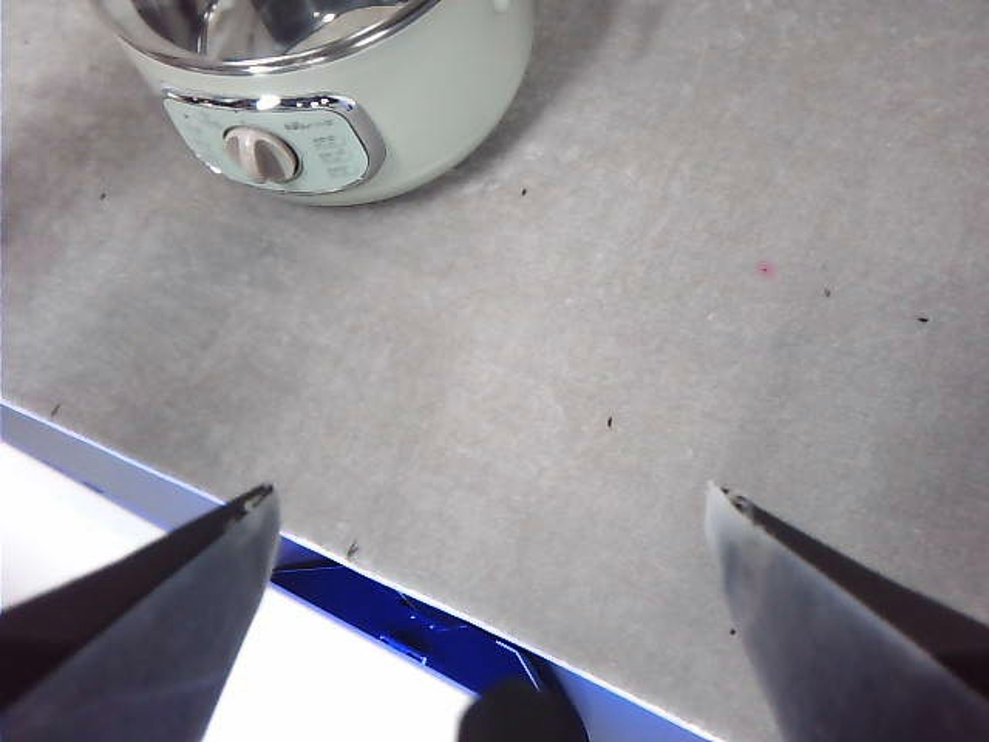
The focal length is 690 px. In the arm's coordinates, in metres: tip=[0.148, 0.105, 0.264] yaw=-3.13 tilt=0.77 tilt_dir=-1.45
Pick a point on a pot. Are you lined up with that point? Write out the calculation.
Pot: pixel (418, 110)
Going straight down, the gripper lands at: (554, 602)
Gap right in the image ~ -0.066 m
Gap up in the image ~ 0.251 m
Image right, in the arm's axes = (cos(yaw), sin(yaw)) = (cos(-3.13), sin(-3.13)) = (-1.000, -0.012)
Image up, in the arm's axes = (-sin(yaw), cos(yaw)) = (0.012, -1.000)
Move = gap right * image right + gap up * image up = -0.066 * (-1.000, -0.012) + 0.251 * (0.012, -1.000) = (0.069, -0.250) m
Target = tip + move = (0.148, 0.105) + (0.069, -0.250) = (0.217, -0.145) m
Distance to move = sqrt(0.069**2 + (-0.250)**2) = 0.259 m
Lined up (within 0.02 m)? 0.259 >= 0.02, so no
